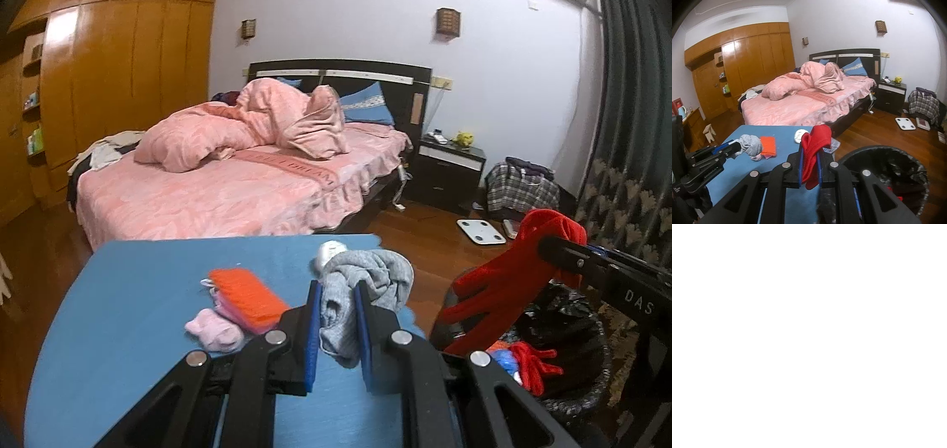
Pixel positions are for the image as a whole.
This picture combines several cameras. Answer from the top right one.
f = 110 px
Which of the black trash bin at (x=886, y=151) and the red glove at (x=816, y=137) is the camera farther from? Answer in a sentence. Measured from the camera, the farther of the black trash bin at (x=886, y=151) and the red glove at (x=816, y=137) is the black trash bin.
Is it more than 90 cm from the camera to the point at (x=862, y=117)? Yes.
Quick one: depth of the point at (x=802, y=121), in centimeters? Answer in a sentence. The estimated depth of the point at (x=802, y=121) from the camera is 76 cm.
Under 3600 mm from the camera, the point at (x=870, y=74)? Yes.
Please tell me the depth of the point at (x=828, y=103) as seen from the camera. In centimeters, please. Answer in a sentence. Seen from the camera, the point at (x=828, y=103) lies at a depth of 92 cm.
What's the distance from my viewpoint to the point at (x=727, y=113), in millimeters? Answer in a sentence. Measured from the camera, the point at (x=727, y=113) is 2562 mm away.
